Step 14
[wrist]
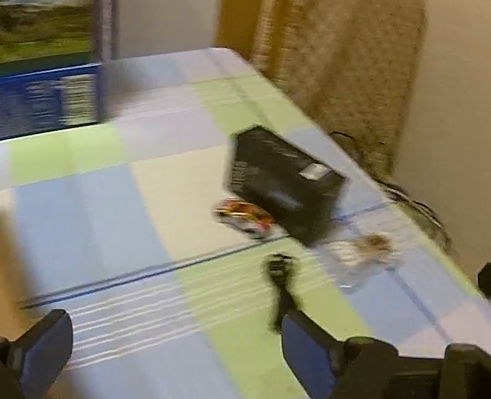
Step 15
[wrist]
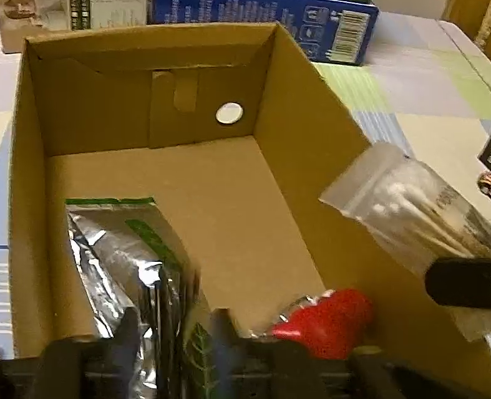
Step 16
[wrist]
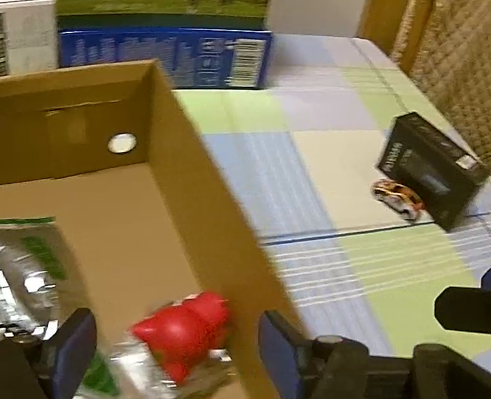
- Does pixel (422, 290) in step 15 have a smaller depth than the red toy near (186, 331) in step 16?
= Yep.
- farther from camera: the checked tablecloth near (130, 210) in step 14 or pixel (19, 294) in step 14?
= checked tablecloth near (130, 210) in step 14
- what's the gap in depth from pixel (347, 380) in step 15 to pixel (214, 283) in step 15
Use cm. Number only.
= 26
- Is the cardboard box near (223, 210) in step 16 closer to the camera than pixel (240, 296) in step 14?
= Yep.
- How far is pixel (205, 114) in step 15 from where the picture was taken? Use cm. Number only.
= 42
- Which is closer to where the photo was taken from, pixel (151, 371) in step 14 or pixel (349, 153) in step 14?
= pixel (151, 371) in step 14
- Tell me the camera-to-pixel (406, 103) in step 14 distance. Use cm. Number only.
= 110
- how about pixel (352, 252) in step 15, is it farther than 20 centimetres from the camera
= Yep.
